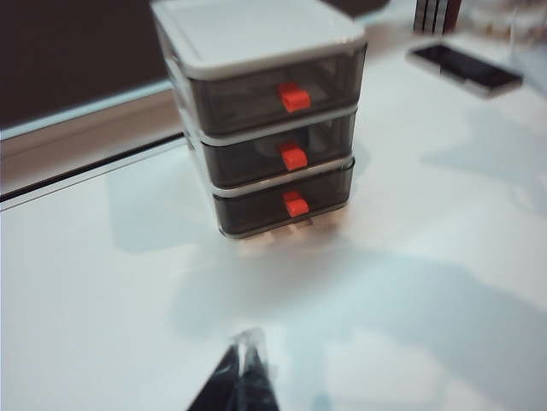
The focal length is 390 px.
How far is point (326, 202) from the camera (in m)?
0.367
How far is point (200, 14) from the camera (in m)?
0.319
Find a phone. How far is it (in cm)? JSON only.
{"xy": [485, 79], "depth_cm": 53.9}
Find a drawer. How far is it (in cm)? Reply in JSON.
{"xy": [253, 213], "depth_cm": 34.1}
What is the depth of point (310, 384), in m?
0.253
